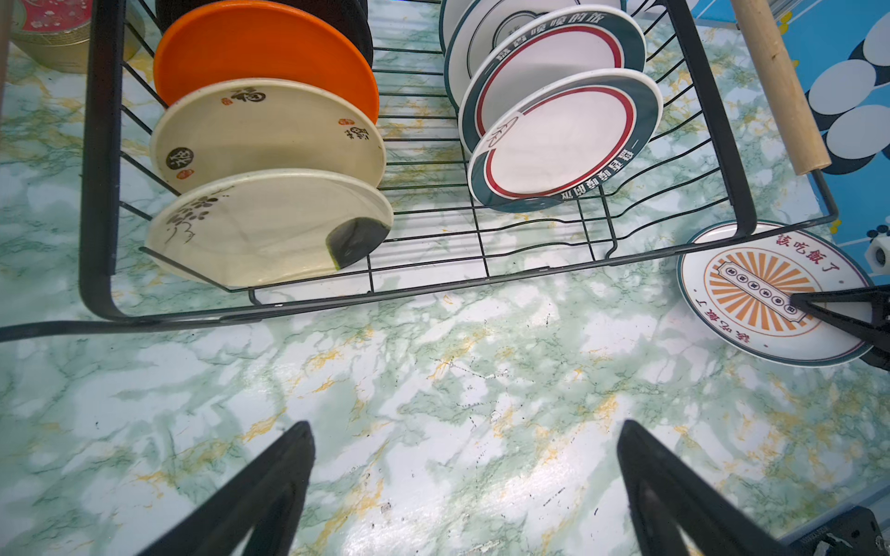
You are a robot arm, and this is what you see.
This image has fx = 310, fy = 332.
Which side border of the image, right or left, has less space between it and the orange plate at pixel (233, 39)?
left
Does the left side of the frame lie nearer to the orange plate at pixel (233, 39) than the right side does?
yes
